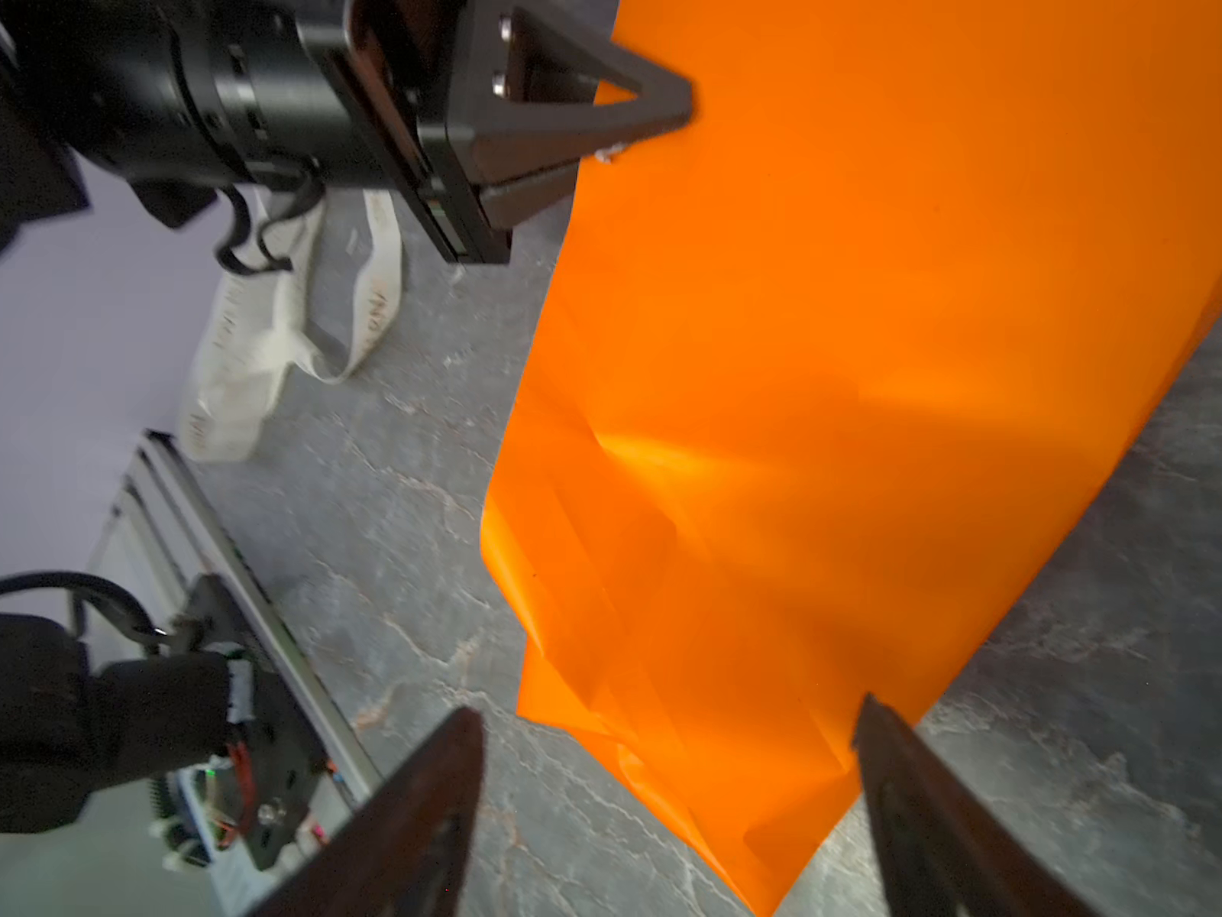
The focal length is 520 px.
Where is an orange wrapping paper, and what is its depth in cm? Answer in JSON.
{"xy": [889, 291], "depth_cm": 15.1}
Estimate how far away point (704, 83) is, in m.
0.184
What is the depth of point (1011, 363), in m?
0.138
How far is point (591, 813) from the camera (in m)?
0.208
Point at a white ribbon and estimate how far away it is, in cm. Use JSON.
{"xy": [258, 341], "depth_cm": 37.9}
